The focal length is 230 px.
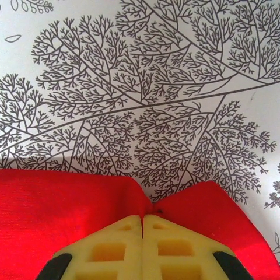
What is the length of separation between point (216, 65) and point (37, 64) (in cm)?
7.5

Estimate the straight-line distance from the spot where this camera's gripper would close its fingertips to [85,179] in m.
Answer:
0.031

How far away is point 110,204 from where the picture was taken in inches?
3.60

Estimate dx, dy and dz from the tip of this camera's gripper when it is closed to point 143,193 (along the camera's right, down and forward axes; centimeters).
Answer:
(0.1, -1.2, 0.6)

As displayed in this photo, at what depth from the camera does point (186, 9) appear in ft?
0.298

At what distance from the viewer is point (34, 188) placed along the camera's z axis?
3.55 inches

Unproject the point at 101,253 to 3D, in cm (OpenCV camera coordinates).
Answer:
(-1.2, 3.5, 7.1)

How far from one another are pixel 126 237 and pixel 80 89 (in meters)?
0.061

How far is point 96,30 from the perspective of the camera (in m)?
0.092

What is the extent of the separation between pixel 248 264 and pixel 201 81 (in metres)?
0.081

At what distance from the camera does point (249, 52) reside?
0.310ft

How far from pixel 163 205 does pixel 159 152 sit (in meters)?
0.023

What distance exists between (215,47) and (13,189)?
100mm

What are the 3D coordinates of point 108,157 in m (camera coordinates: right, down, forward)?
(-0.014, 0.008, 0.102)

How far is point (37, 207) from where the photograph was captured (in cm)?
9.0

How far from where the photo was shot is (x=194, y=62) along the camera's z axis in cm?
9.5

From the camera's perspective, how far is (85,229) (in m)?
0.092

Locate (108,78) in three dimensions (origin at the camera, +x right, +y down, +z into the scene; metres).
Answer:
(-0.013, -0.026, 0.095)

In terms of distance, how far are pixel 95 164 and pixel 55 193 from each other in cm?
2.1

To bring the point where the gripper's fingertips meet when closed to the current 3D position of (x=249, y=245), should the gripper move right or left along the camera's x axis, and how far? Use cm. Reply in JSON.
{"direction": "right", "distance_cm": 4.6}

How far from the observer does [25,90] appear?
9.6 centimetres
